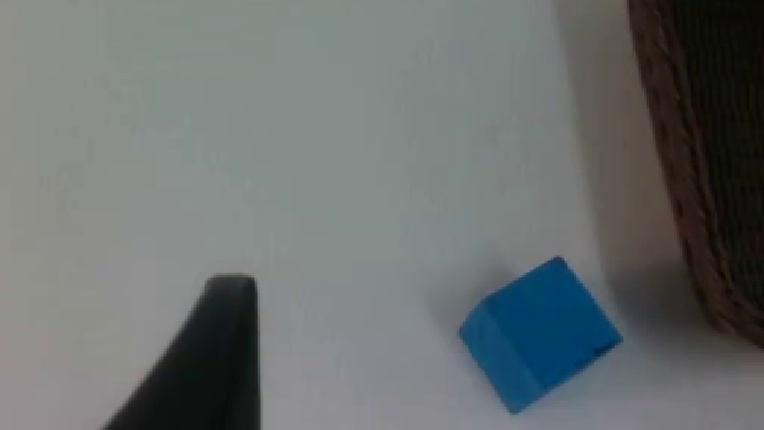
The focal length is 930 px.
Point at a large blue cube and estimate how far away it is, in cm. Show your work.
Location: (539, 331)
Endpoints: (481, 369), (591, 295)
Span in the image = sqrt((591 - 481)^2 + (369 - 295)^2) = 133 px
Real span ≈ 6.7 cm
Distance from the camera = focal length * real span / span in the image = 930 * 6.7 / 133 = 46.8 cm
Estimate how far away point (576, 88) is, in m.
0.58
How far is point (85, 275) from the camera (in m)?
0.49
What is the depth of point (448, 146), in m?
0.55
